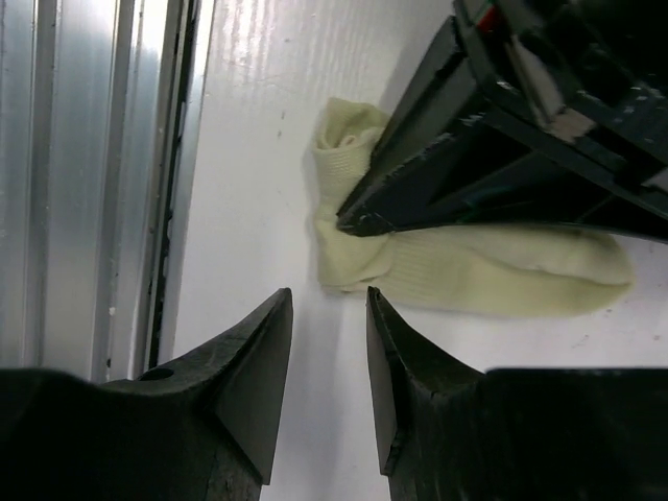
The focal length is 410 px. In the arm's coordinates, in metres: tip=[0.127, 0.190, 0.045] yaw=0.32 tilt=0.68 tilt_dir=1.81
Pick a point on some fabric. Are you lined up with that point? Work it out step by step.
Fabric: at (497, 270)
Where the gripper would land if lowered vertically: (326, 278)
Offset right in the image ≈ 0.077 m
Offset up in the image ≈ 0.002 m
Image right, in the arm's axes = (cos(yaw), sin(yaw)) = (cos(0.32), sin(0.32)) = (0.949, 0.315)
Image up, in the arm's axes = (-sin(yaw), cos(yaw)) = (-0.315, 0.949)
Move = offset right · image right + offset up · image up = 0.077 · (0.949, 0.315) + 0.002 · (-0.315, 0.949) = (0.072, 0.026) m
Target = tip + move = (0.127, 0.190) + (0.072, 0.026) = (0.199, 0.216) m
Length of the move = √(0.072² + 0.026²) = 0.077 m
Lined up (within 0.02 m)? 0.077 ≥ 0.02, so no
